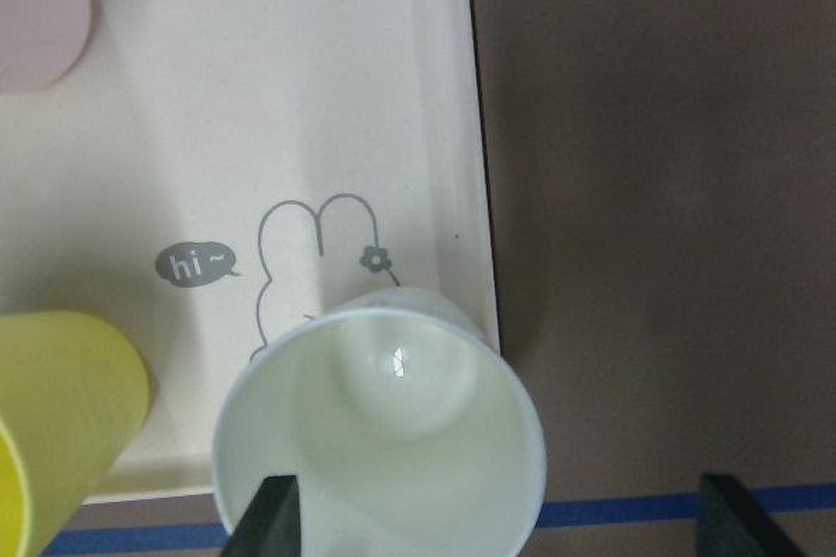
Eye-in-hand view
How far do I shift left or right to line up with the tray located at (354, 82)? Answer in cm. left by 4.7
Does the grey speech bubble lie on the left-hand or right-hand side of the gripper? left
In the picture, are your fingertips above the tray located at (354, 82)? no
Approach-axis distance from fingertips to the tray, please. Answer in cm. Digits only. 7.2
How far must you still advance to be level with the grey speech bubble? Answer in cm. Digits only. 7.3
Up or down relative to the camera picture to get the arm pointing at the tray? up
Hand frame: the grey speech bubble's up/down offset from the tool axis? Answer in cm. up by 4.6
